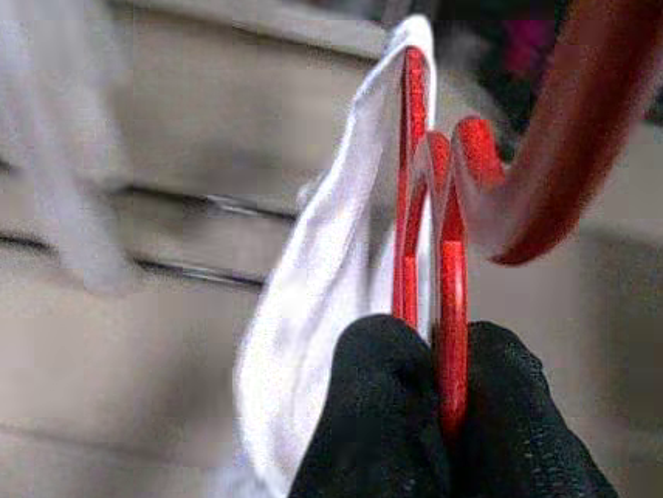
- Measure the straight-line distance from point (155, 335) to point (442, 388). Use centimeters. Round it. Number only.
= 87
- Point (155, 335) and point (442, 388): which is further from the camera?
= point (155, 335)
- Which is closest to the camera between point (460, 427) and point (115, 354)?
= point (460, 427)
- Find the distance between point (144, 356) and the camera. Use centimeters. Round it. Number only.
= 88
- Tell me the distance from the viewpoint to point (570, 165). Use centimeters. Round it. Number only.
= 7
